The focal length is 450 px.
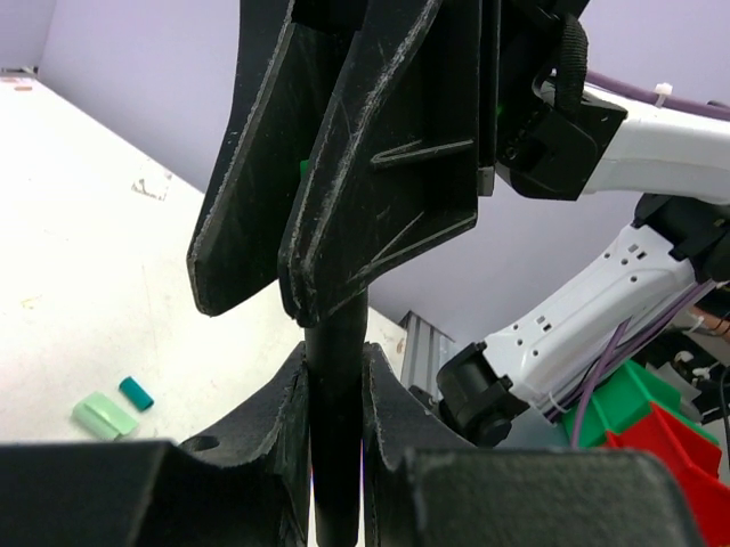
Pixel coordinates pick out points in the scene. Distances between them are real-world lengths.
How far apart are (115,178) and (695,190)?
0.647m

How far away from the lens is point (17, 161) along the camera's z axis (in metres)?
0.509

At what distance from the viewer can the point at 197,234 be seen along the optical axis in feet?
0.267

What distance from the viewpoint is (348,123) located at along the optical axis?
3.47 inches

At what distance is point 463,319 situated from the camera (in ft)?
2.560

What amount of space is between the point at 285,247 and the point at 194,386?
1.272ft

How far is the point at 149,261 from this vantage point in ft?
1.672

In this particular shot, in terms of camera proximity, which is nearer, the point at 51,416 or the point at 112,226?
the point at 51,416

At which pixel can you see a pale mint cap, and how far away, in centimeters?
(105, 415), 33.2 centimeters

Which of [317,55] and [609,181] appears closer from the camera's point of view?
[317,55]

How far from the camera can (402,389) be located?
10.3 cm

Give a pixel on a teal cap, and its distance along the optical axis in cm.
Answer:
(137, 393), 36.9 cm

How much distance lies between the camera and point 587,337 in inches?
16.18

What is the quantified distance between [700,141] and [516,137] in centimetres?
16.2

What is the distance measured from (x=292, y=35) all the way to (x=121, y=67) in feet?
2.472

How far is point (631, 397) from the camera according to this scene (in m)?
0.681

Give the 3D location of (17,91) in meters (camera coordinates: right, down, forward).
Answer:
(-0.496, -0.260, 0.616)

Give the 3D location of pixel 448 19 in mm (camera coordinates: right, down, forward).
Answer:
(20, -67, 114)

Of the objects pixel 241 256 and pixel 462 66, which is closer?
pixel 241 256

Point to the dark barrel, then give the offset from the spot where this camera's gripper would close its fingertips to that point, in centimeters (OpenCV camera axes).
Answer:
(338,456), offset (-0.1, 2.2, -3.4)
